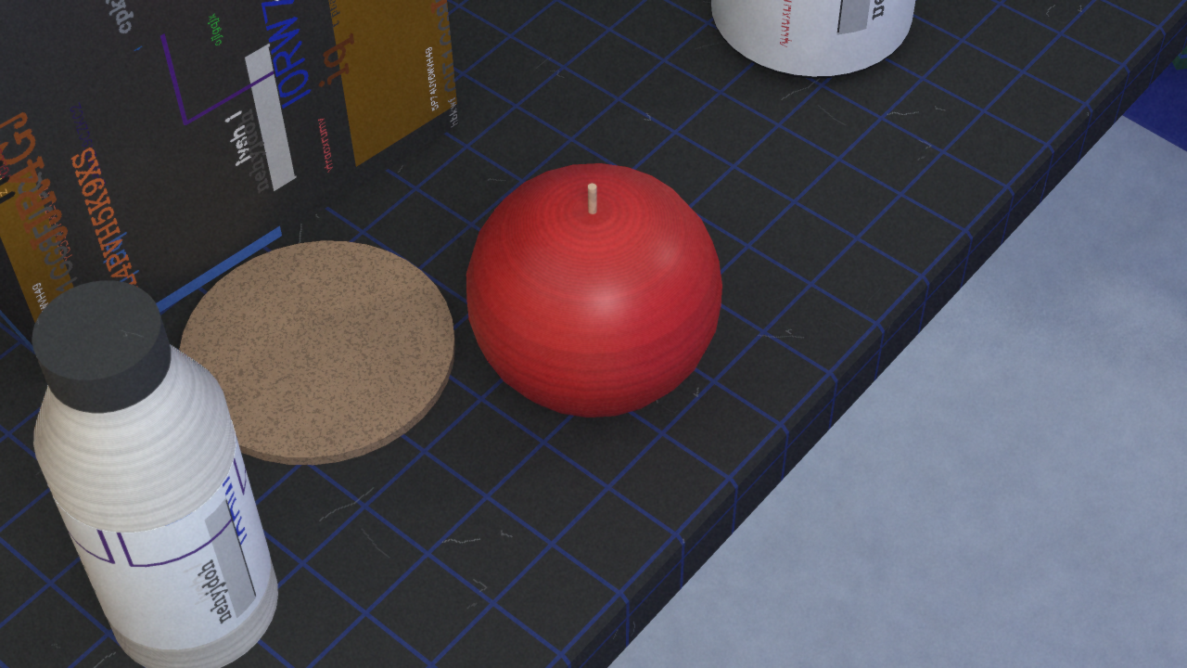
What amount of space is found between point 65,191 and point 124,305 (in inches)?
4.44

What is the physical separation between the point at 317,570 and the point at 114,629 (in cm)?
6.0

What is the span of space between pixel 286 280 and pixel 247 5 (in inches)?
3.90

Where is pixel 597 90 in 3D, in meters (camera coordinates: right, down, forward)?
(0.002, -0.087, 0.659)

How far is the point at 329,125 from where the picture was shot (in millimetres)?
600

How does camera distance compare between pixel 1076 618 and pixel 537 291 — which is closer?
pixel 537 291

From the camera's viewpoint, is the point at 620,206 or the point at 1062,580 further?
the point at 1062,580

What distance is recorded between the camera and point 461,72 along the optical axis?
2.183 feet

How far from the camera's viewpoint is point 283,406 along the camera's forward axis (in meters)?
0.57

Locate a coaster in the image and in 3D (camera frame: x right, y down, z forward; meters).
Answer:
(324, 350), at (-0.085, 0.005, 0.582)

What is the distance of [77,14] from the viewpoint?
0.50 meters

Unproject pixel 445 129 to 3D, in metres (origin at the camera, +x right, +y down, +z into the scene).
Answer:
(-0.052, -0.072, 0.644)

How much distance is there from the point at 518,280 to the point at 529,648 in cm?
10.4

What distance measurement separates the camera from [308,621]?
0.53 m

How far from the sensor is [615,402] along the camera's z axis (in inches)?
21.12

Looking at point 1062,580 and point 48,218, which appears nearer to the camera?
point 48,218

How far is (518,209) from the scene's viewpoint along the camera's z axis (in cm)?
53.5

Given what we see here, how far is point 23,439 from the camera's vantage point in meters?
0.57
